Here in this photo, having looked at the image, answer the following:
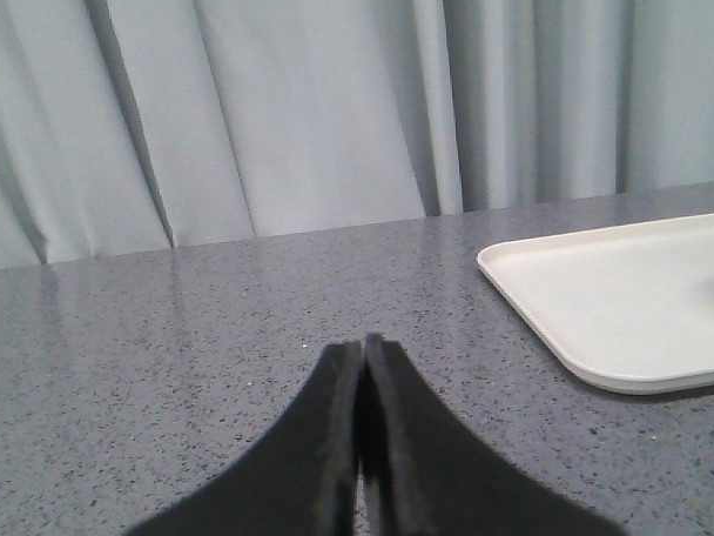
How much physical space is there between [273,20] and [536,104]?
0.940ft

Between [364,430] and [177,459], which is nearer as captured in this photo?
[364,430]

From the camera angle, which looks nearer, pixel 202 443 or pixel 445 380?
pixel 202 443

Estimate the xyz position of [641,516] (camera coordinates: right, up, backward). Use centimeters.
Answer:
(10.2, -8.9, -21.1)

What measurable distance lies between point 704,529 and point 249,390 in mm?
219

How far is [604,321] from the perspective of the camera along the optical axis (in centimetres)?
35.1

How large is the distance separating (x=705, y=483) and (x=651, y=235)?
0.969ft

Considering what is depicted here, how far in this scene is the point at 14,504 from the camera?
25.8 centimetres

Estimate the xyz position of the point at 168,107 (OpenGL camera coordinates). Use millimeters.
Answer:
(-184, 157, -561)

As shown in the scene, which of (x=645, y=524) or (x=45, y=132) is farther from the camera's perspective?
(x=45, y=132)

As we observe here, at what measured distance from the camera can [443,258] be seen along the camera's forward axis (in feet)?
1.619

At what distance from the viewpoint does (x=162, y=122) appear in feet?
1.856

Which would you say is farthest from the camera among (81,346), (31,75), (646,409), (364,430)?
(31,75)

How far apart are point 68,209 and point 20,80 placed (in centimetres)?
13.0

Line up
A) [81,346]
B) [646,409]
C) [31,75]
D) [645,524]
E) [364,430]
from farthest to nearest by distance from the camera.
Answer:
1. [31,75]
2. [81,346]
3. [646,409]
4. [645,524]
5. [364,430]

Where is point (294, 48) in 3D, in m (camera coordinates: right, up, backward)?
(-0.061, 0.212, -0.553)

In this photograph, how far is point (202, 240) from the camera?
0.614m

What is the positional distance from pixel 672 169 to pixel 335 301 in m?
0.435

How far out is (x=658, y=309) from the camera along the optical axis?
1.167 ft

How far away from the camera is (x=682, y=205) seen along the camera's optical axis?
559mm

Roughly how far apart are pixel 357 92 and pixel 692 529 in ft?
1.540

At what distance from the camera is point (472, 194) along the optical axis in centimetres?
63.4

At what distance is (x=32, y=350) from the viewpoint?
411mm
